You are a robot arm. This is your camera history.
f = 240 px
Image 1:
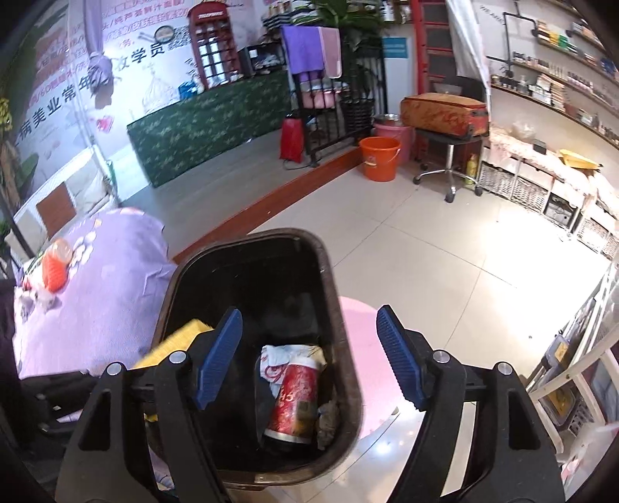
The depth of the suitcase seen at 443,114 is 0.96 metres.
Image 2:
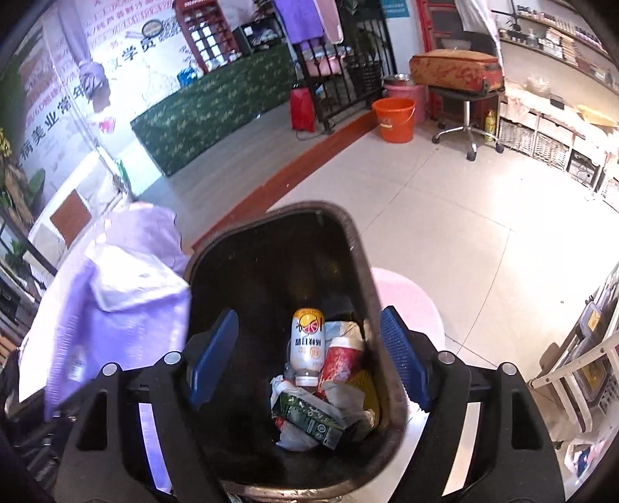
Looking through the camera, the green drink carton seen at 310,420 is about 0.24 metres away.
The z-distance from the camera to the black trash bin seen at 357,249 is 0.21 metres.
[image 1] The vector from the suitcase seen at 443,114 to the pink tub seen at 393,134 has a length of 0.55 metres.
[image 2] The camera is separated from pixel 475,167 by 1.02 metres.
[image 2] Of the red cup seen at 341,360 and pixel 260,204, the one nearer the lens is the red cup seen at 341,360.
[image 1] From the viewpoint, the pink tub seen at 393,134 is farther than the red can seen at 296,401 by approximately 1.16 metres.
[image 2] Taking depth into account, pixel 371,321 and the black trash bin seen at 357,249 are 0.07 metres apart.
